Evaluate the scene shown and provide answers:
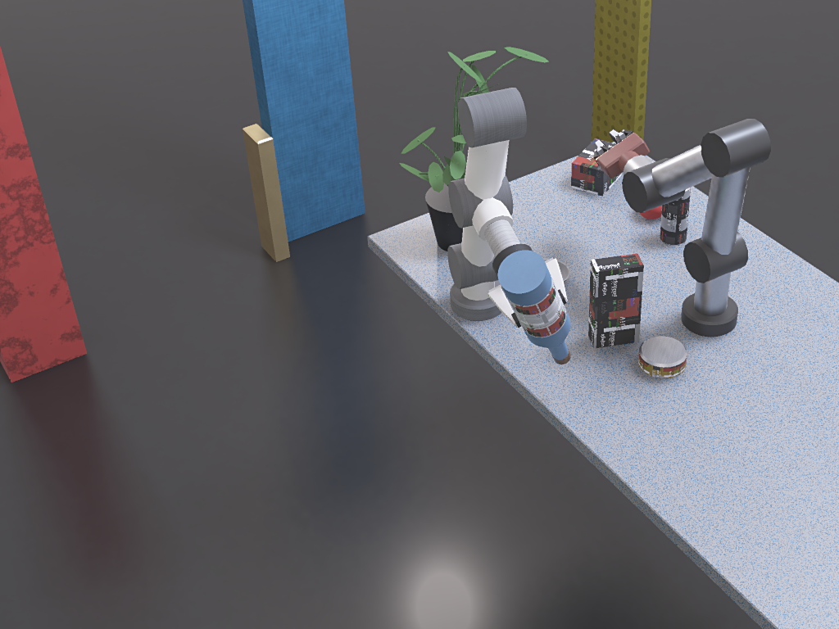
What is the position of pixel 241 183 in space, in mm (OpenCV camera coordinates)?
(-592, -437, 4292)

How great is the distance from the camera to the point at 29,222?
3.32m

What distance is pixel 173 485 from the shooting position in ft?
10.50

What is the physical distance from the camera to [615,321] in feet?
7.65

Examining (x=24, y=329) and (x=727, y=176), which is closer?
(x=727, y=176)

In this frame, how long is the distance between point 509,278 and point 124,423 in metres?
1.72

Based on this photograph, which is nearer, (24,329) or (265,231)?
(24,329)

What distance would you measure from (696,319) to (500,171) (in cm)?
48.5

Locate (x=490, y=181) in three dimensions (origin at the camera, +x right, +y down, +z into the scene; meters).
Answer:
(0.119, -0.224, 2.175)

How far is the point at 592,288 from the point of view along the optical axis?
230.2 cm

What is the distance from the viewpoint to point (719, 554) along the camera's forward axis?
1.97 metres

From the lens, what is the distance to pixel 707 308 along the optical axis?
92.73 inches

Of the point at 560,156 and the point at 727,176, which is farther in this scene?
the point at 560,156

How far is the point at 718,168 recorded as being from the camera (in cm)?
214.5

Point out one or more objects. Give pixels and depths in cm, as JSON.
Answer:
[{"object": "bottle", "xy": [536, 302], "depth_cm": 198.2}]

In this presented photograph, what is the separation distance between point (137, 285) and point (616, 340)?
76.29 inches

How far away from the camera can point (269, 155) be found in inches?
145.79

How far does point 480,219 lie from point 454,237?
40.5 centimetres
